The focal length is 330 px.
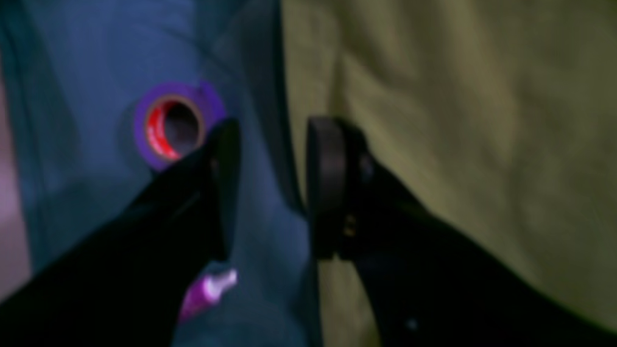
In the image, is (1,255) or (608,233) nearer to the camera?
(608,233)

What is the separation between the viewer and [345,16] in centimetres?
16.7

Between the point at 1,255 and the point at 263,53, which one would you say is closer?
the point at 263,53

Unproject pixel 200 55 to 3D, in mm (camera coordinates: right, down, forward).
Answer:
(-62, -68, 184)

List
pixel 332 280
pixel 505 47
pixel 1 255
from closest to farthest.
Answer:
pixel 505 47 < pixel 332 280 < pixel 1 255

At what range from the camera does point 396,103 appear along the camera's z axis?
0.169 m

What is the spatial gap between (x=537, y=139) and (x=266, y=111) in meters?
0.132

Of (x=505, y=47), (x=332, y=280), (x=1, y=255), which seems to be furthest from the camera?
(x=1, y=255)

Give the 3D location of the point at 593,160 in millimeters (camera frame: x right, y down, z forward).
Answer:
(128, -6, 157)

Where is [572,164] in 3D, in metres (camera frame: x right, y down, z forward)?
(0.120, -0.004, 0.159)

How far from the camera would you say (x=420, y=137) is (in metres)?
0.169

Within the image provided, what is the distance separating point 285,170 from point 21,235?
8.23 inches

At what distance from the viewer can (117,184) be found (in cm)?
20.6

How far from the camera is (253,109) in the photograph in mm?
183

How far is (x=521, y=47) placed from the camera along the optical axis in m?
0.156

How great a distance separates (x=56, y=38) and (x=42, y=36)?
0.012 meters

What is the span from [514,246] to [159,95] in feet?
0.655

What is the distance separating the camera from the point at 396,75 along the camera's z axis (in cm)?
16.7

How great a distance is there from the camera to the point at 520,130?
6.34 inches

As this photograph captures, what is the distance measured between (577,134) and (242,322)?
0.201 m

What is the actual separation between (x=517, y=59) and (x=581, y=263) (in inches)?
3.97

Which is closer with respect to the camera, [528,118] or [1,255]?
[528,118]

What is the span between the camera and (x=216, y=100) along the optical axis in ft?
0.604
